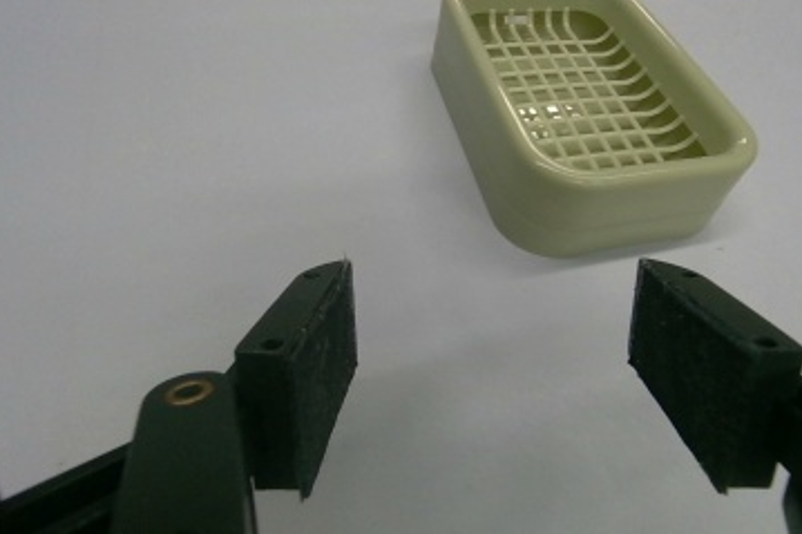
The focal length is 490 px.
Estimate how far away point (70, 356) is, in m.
0.128
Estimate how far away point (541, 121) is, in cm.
17.6
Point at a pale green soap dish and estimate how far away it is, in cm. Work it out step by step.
Location: (610, 144)
Opposite edges: (456, 127), (749, 127)
Span in the image = 749 - 456 = 293 px
Physical span: about 10.0 cm
Depth = focal length * physical span / span in the image = 490 * 10.0 / 293 = 16.7 cm
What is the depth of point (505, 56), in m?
0.197
